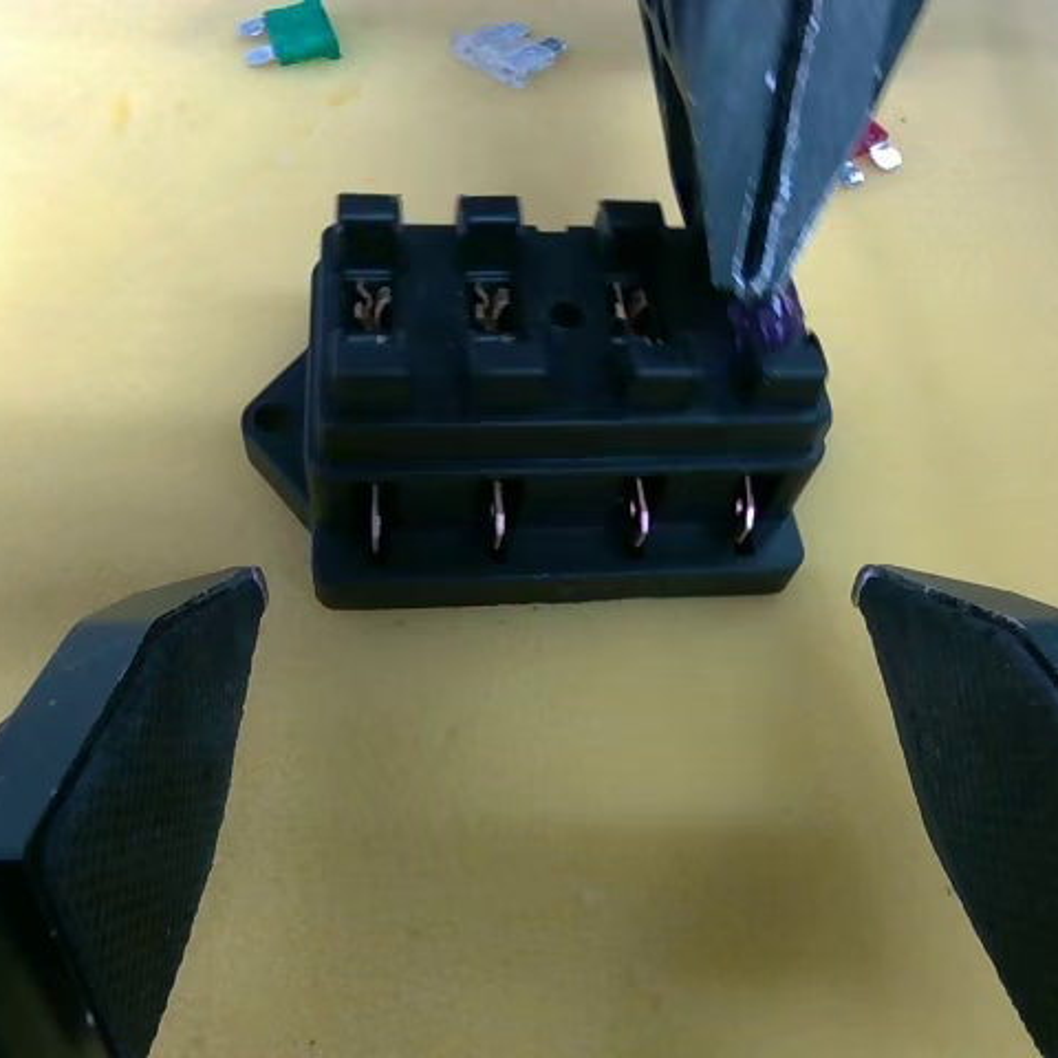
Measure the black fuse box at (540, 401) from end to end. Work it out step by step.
Physical size ≈ 7.8 cm
Opposite edges: (254, 401), (827, 401)
Apparent size = 827 - 254 = 573 px
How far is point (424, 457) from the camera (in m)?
0.10
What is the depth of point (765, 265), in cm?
9.5
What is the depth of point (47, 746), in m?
0.06
